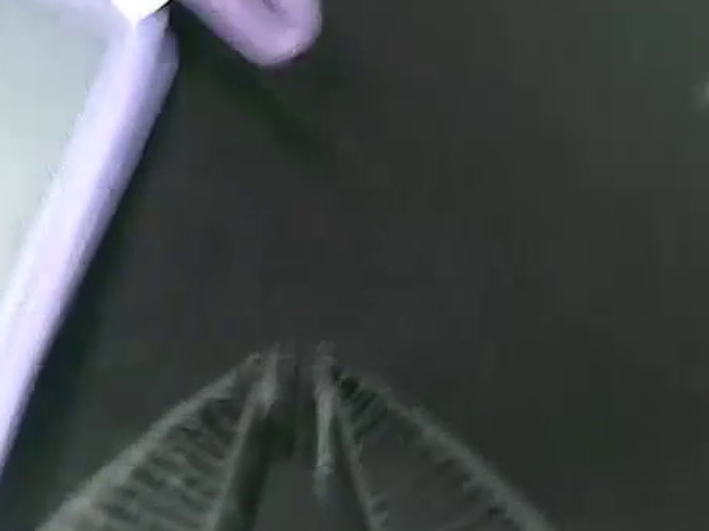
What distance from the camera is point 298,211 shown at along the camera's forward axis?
0.24 m

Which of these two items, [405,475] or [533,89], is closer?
[405,475]

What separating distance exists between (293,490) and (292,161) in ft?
0.35

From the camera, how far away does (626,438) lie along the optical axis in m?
0.24

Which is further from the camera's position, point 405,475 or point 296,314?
point 296,314

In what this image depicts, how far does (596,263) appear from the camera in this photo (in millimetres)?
262

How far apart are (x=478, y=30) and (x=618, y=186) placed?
83 millimetres

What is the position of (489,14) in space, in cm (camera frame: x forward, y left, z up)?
(29.1, -5.5, 10.2)

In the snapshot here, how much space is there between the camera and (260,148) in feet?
0.79

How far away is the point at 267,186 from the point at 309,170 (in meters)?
0.02

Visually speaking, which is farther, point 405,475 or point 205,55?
point 205,55

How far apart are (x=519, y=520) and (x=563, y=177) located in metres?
0.20

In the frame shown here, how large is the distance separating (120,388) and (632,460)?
0.540 ft

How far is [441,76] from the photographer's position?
0.27 metres

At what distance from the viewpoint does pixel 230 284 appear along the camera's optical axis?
22.1cm

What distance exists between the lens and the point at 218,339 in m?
0.21

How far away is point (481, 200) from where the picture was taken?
0.26 m

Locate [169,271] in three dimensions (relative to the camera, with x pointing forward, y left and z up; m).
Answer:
(0.216, 0.056, -0.002)

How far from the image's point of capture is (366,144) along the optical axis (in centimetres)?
25.3

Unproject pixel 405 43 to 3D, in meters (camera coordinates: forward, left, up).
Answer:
(0.274, -0.020, 0.085)

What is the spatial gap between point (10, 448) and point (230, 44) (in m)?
0.15
